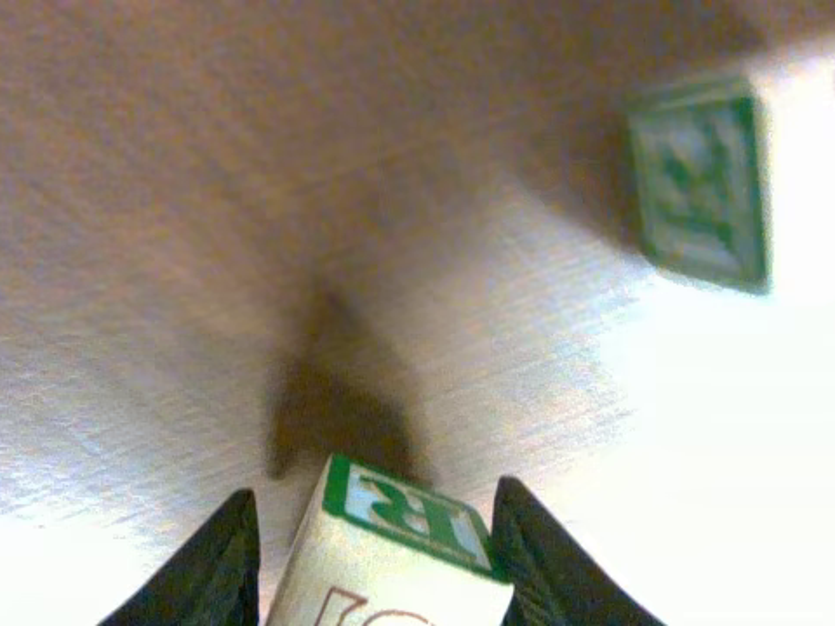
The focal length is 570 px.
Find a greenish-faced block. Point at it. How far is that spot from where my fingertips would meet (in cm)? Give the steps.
Where the fingertips would meet: pixel (372, 515), depth: about 9.5 cm
Greenish-faced block: pixel (696, 122), depth: about 7.9 cm
Ahead = object depth - fingertip depth = 7.9 - 9.5 = -1.6 cm
Right of the fingertips: about 4.6 cm
Down from the fingertips: about -6.1 cm
Straight-line distance = sqrt(ahead^2 + right^2 + down^2) = sqrt((-1.6)^2 + 4.6^2 + (-6.1)^2) = 7.8 cm
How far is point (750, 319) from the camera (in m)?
0.113
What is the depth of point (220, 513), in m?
0.081
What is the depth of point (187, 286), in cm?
9.5
